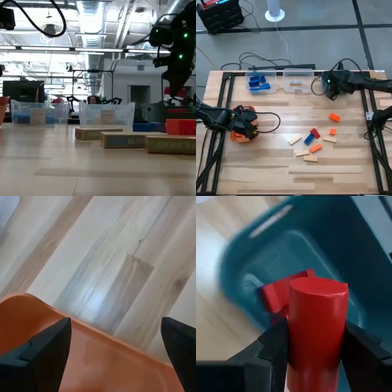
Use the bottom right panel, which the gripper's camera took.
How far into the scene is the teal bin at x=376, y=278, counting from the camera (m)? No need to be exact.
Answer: 0.21 metres
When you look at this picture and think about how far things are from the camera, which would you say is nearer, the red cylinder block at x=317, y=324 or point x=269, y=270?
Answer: the red cylinder block at x=317, y=324
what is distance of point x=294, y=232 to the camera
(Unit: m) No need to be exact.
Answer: 0.22 metres
